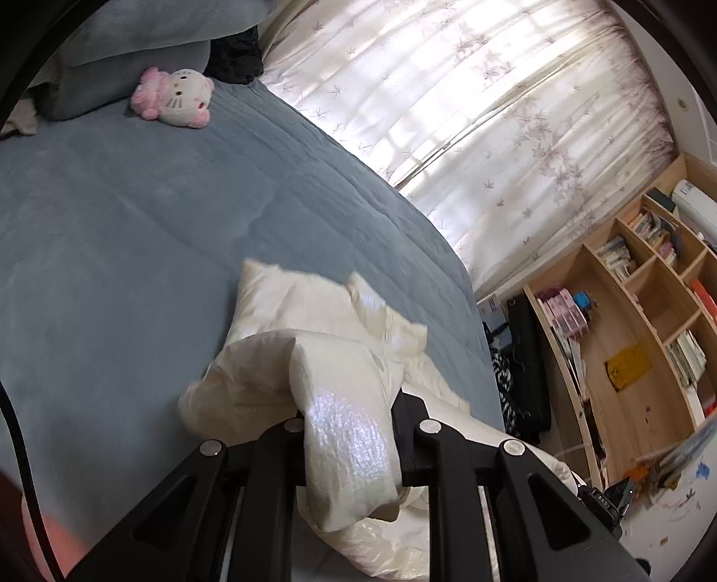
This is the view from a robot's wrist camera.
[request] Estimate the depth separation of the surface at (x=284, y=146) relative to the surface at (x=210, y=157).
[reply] Looks like 9.6 inches.
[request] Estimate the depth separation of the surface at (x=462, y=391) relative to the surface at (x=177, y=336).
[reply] Looks like 16.6 inches.
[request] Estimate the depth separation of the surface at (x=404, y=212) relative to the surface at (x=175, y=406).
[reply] Looks like 37.0 inches.
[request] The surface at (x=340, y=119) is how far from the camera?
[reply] About 43.3 inches.
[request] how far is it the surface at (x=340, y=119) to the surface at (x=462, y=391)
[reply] Around 48.9 inches.
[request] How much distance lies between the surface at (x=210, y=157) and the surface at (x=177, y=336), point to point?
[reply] It's about 16.5 inches.
